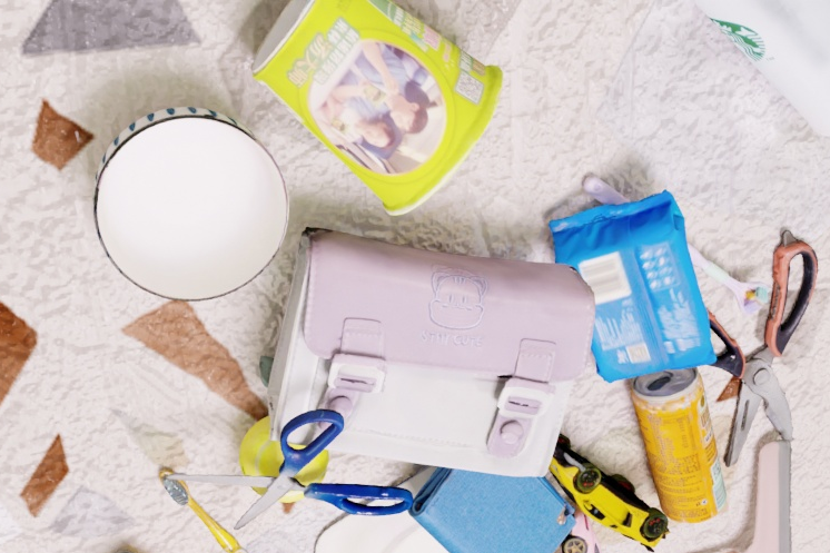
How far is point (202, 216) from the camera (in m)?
0.600
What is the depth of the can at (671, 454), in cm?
86.3
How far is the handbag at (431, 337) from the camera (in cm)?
69.6
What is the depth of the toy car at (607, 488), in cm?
85.3
